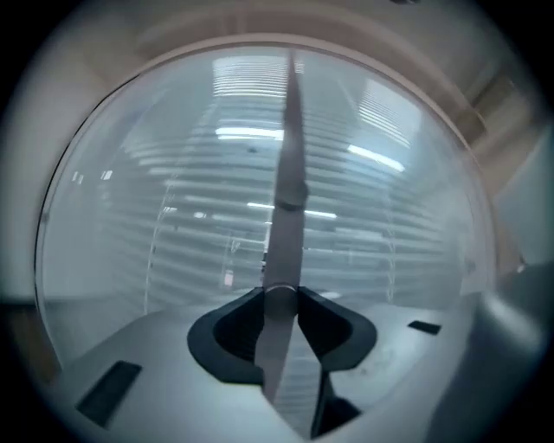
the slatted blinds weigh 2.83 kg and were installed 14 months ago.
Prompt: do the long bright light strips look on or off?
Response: they look on

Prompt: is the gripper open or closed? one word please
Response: closed

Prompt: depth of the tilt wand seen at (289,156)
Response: 0.131 m

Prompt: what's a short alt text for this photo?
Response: fisheye view of a gripper facing horizontal slats

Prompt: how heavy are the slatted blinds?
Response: the slatted blinds weigh 2.83 kg.

